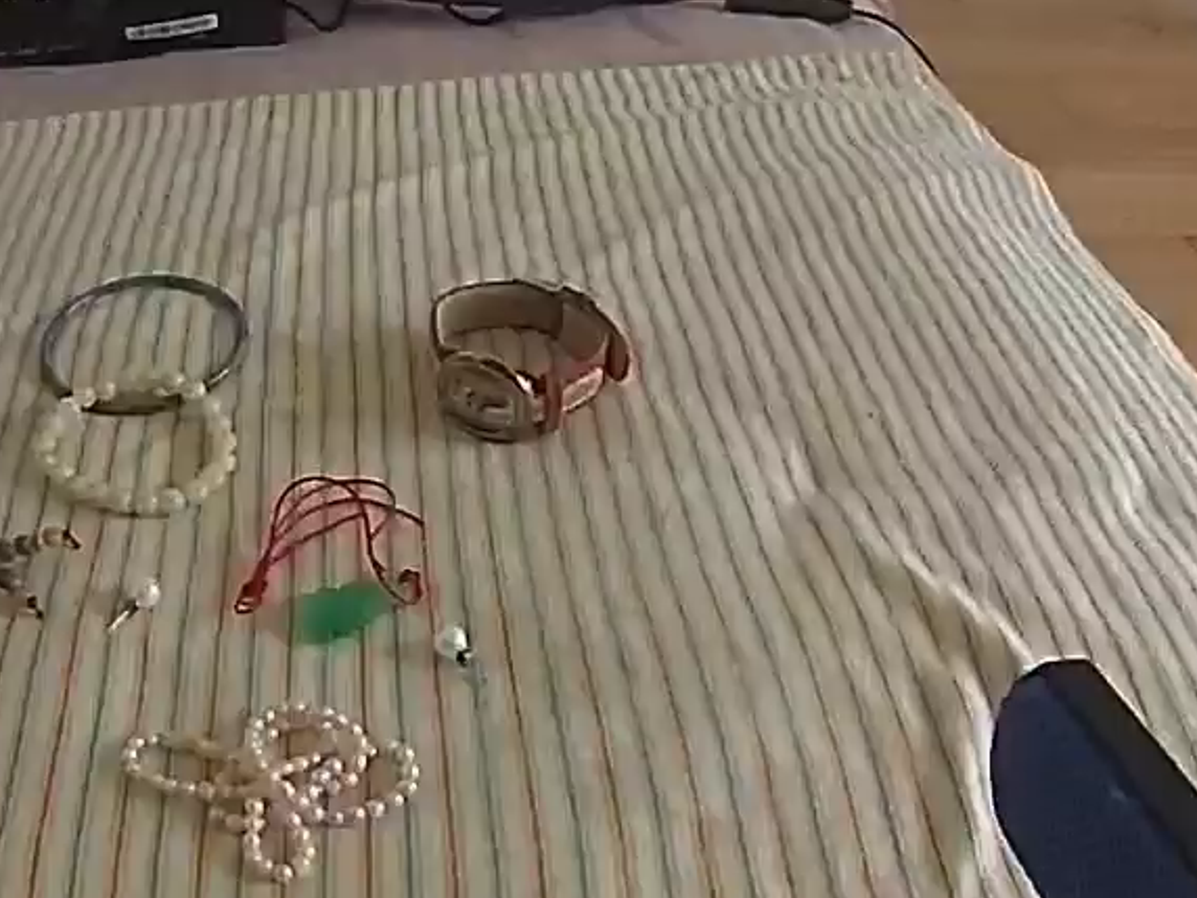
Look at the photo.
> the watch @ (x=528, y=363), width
around 6.3 centimetres
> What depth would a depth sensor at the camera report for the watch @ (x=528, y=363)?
around 41.4 centimetres
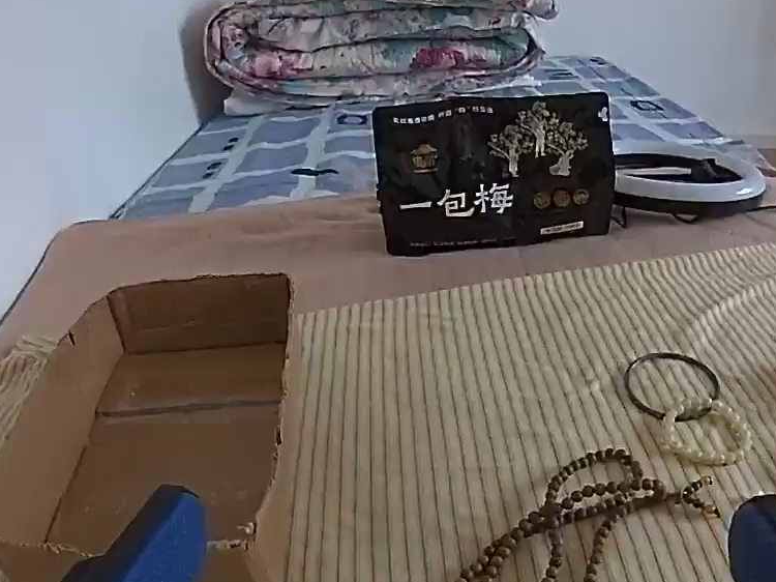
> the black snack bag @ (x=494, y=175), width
around 15.0 centimetres
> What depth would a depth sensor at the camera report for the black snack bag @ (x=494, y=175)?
around 61.5 centimetres
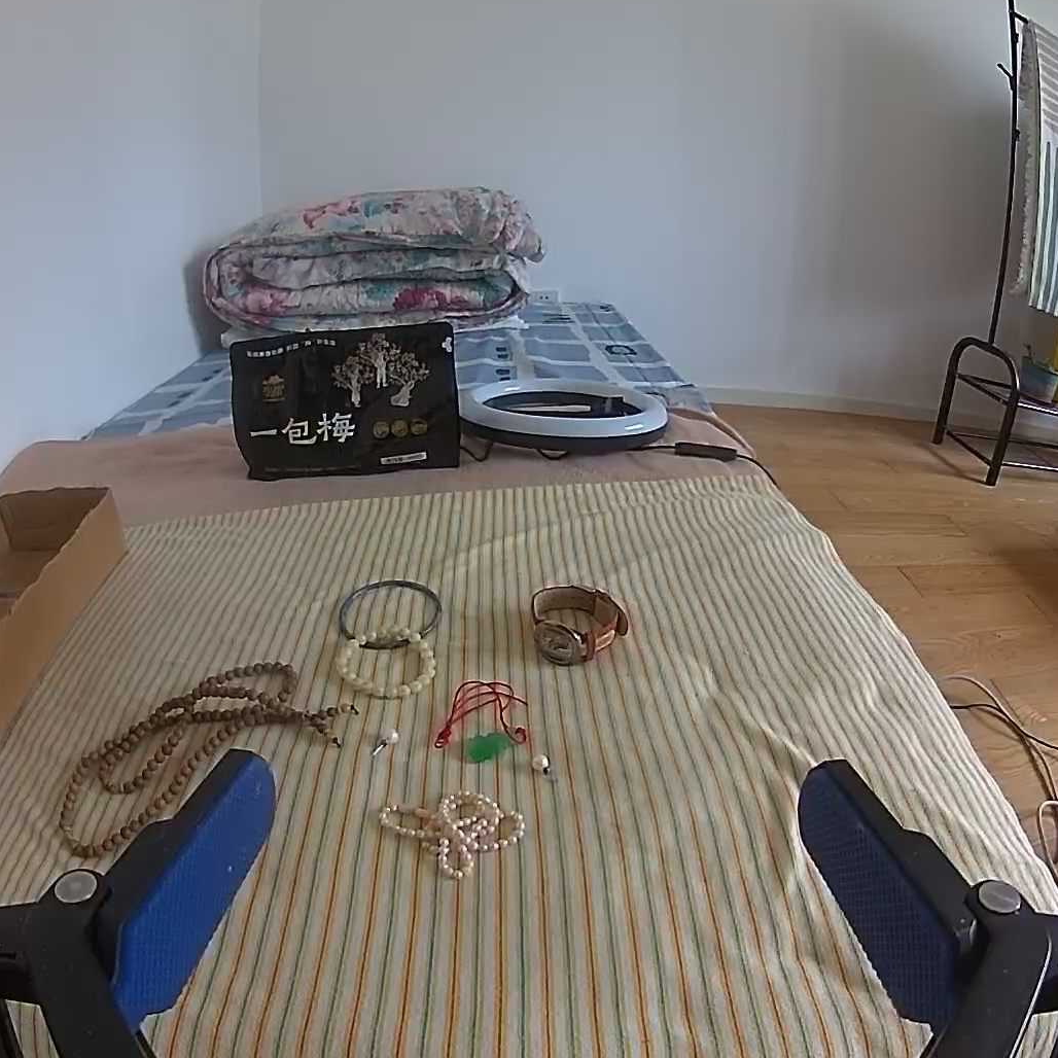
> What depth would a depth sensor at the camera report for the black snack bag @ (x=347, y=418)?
around 60.9 centimetres
